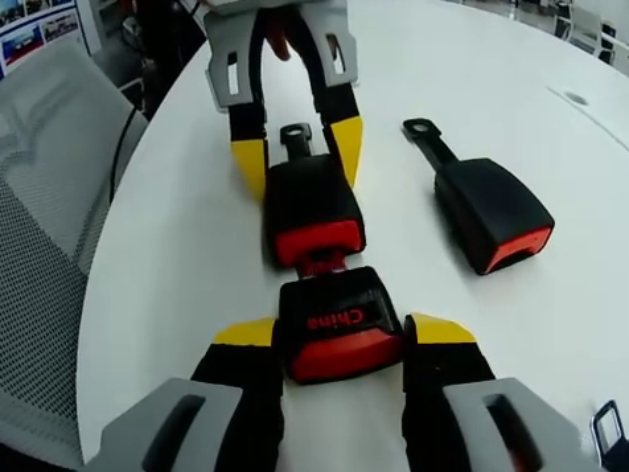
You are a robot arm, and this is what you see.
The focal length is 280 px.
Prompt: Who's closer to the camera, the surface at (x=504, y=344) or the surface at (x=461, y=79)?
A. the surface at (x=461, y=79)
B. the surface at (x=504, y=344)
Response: B

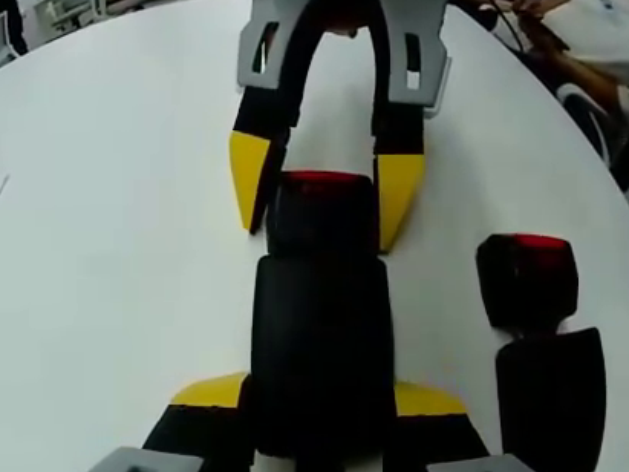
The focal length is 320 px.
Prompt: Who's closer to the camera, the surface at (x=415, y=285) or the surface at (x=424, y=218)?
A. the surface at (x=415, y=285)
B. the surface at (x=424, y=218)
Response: A

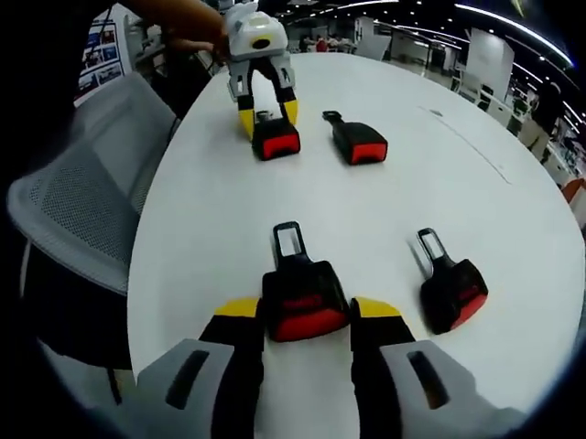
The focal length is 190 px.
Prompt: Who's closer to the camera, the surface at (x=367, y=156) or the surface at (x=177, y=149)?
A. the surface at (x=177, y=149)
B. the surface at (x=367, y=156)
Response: B

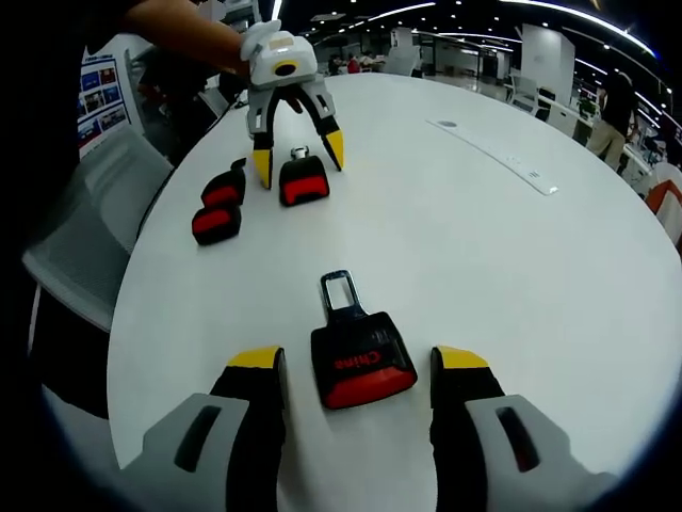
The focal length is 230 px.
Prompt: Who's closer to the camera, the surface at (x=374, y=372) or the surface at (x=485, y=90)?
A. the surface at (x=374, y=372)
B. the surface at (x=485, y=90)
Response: A

